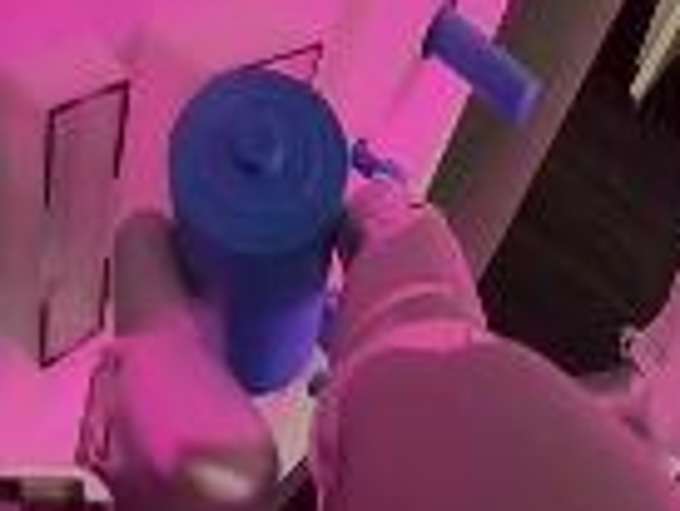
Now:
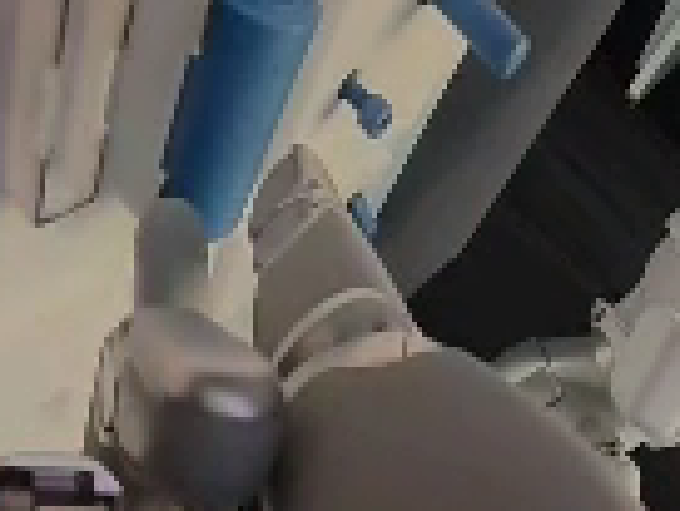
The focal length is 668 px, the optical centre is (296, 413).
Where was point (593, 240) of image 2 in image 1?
[609, 248]
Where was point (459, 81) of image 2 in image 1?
[463, 127]
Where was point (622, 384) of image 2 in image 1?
[662, 414]
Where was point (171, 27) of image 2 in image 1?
[165, 145]
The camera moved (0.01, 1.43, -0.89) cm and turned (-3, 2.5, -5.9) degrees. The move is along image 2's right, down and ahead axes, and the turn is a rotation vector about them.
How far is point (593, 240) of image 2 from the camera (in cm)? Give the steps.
In image 1: (609, 248)
Lens distortion: too large to triangulate
Depth by eye ≈ 163.1 cm
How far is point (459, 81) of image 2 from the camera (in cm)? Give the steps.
In image 1: (463, 127)
Lens distortion: too large to triangulate
Depth by eye ≈ 38.7 cm
